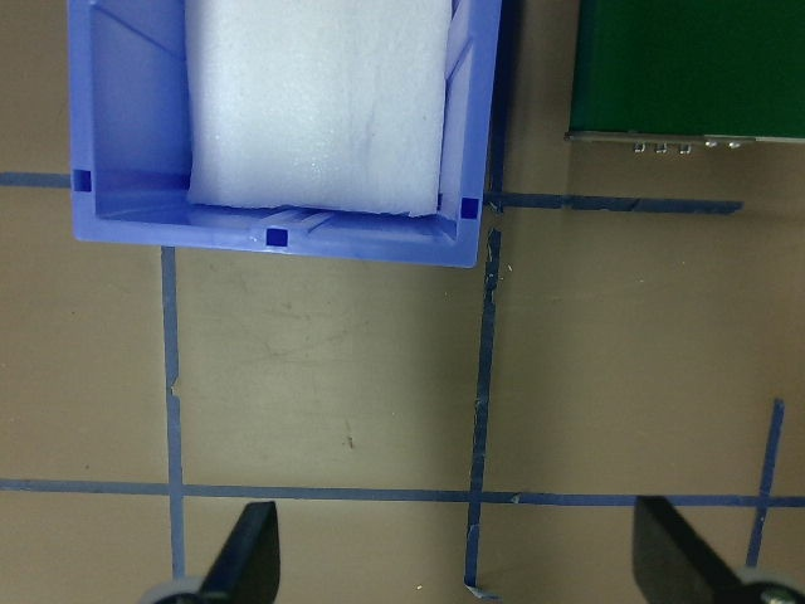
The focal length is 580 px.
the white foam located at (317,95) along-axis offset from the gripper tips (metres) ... 0.238
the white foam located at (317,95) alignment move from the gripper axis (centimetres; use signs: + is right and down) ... [-7.2, -16.7]
